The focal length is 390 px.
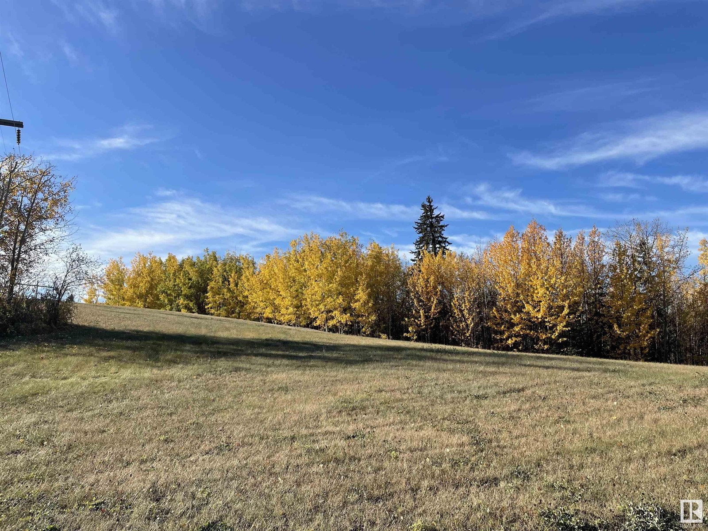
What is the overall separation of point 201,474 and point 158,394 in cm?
801

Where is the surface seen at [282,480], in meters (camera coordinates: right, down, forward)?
(-1.25, 3.79, 6.88)

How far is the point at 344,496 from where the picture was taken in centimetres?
623

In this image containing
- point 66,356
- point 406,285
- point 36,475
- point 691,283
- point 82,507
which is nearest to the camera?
point 82,507

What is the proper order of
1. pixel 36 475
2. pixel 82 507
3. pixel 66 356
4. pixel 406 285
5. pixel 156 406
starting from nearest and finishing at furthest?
pixel 82 507 < pixel 36 475 < pixel 156 406 < pixel 66 356 < pixel 406 285

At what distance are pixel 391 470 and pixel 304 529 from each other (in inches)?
96.3

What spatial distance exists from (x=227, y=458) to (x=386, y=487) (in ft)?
11.3

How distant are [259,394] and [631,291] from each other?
35.5 metres

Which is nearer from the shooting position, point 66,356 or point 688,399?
point 688,399

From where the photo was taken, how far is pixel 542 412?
11.3m

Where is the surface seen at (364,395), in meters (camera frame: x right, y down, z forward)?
(0.38, 4.57, 13.69)

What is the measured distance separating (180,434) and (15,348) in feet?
47.1

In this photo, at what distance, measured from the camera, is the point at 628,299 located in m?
35.0

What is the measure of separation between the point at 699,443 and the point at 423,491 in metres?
6.45

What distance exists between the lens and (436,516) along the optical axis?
18.3 ft

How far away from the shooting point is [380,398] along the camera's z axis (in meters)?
13.4

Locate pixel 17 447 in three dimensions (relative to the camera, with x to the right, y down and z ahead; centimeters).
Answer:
(-754, 408, 877)

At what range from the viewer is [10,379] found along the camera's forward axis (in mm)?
14492

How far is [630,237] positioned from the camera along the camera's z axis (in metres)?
38.3

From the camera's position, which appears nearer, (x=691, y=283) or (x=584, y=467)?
(x=584, y=467)

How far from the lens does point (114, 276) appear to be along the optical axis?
2699 inches

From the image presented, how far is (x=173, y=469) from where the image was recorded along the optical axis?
24.6 feet

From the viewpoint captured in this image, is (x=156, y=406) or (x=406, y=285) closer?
(x=156, y=406)
